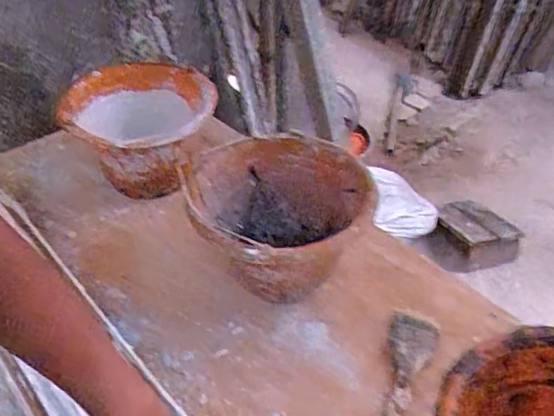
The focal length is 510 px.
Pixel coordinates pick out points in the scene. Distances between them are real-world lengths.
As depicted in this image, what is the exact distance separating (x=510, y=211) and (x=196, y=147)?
167.3 cm

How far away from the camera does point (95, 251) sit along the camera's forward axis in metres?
0.827

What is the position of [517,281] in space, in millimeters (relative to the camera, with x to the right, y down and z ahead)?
(781, 238, 1652)

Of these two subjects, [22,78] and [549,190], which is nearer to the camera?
[22,78]

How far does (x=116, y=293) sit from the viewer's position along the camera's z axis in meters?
0.745

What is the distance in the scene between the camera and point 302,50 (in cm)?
124.8

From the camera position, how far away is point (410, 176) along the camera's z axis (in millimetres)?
2218

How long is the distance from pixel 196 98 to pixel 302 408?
1.760ft

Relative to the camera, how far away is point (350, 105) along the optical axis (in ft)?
5.957

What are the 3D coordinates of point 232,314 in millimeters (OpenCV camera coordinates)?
(-63, 152, 726)

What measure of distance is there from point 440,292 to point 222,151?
385mm

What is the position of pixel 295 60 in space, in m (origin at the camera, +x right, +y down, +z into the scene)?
(0.047, -0.382, 1.317)

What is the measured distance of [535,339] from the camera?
1.646ft

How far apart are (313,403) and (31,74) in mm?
912

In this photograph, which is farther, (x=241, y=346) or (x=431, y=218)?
(x=431, y=218)

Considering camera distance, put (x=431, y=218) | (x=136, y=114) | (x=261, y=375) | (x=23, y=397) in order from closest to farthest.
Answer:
(x=23, y=397)
(x=261, y=375)
(x=136, y=114)
(x=431, y=218)

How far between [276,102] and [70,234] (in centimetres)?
81.4

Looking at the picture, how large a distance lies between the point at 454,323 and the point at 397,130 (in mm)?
1679

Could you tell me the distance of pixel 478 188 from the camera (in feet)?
6.865

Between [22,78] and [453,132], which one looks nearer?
[22,78]

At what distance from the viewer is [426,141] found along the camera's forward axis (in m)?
2.218

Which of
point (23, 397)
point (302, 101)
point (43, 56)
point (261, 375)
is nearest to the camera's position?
point (23, 397)

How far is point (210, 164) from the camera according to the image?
29.96 inches
